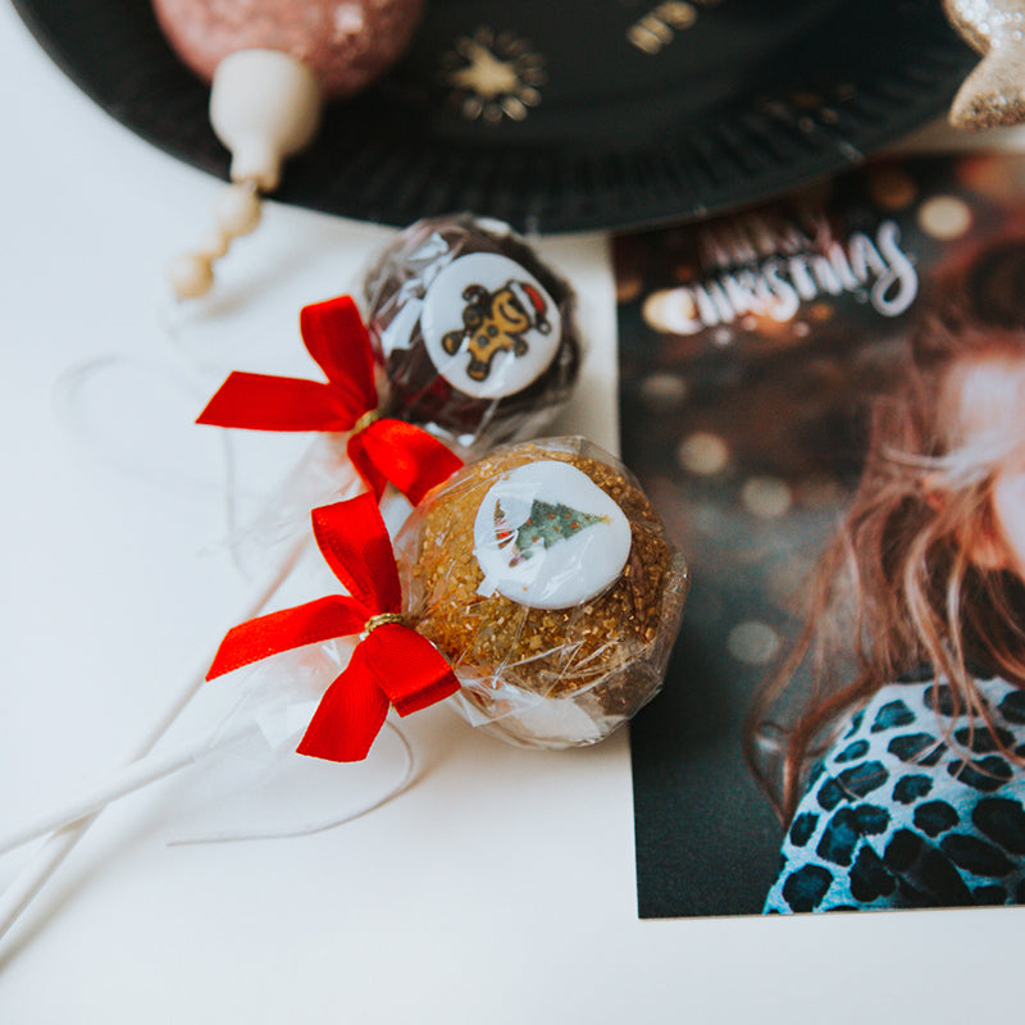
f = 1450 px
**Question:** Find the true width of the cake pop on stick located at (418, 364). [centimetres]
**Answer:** Around 3.3 centimeters.

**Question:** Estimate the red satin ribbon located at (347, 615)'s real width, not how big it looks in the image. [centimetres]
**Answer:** Around 3.7 centimeters.

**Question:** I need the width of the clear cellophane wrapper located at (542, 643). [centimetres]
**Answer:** Around 4.3 centimeters.

